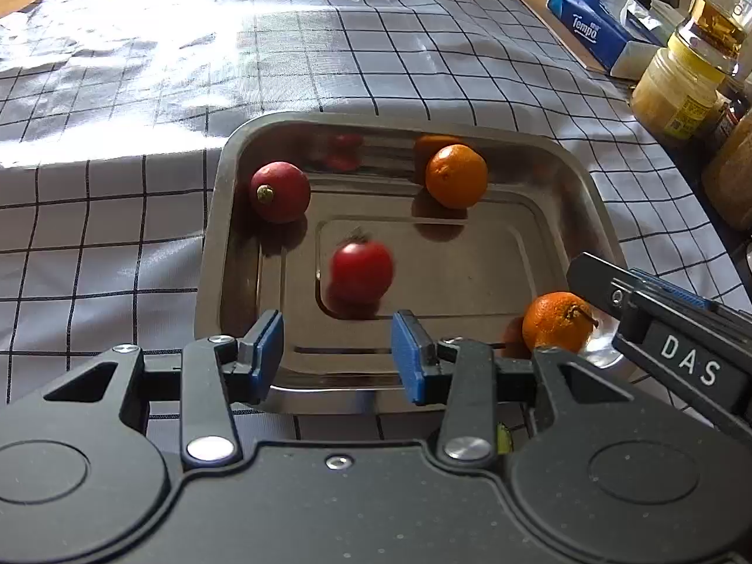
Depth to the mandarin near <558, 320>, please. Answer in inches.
8.2in.
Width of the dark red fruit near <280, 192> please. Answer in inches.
1.3in.
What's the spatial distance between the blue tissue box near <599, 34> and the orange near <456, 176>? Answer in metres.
0.354m.
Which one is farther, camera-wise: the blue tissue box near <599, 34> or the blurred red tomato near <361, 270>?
The blue tissue box.
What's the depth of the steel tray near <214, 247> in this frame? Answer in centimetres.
20.9cm.
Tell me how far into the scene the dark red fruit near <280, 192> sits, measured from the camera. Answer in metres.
0.236m.
